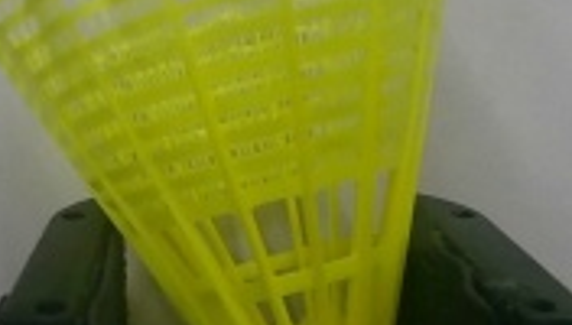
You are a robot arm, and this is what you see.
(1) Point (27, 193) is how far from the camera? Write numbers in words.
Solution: one hundred eight millimetres
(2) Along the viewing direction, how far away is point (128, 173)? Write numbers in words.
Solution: seventy-seven millimetres
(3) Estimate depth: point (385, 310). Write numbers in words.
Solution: eighty-three millimetres
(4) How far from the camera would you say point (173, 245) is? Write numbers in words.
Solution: seventy-nine millimetres
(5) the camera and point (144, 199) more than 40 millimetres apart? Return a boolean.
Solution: true
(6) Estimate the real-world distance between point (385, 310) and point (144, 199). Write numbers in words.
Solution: thirty-one millimetres
